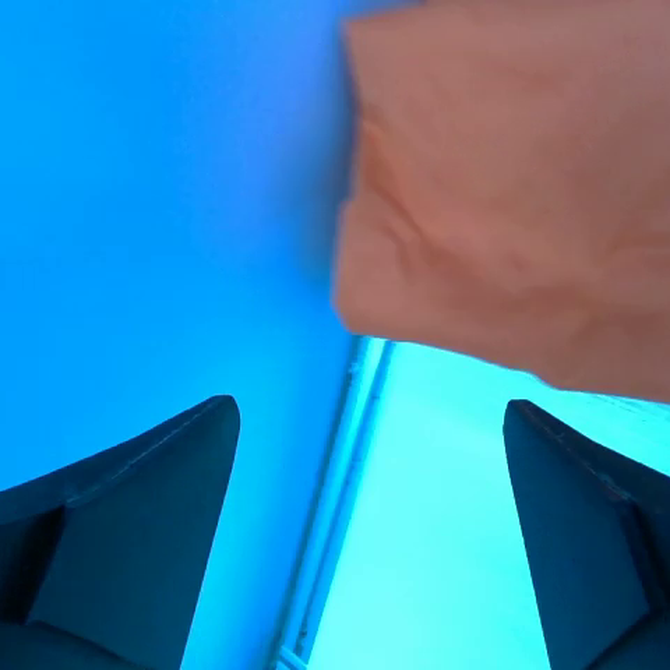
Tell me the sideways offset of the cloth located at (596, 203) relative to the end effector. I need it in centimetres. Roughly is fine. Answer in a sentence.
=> The left/right gap between the gripper fingers and the cloth located at (596, 203) measures 10 centimetres right.
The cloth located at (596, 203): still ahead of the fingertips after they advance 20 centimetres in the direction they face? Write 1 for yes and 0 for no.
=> 0
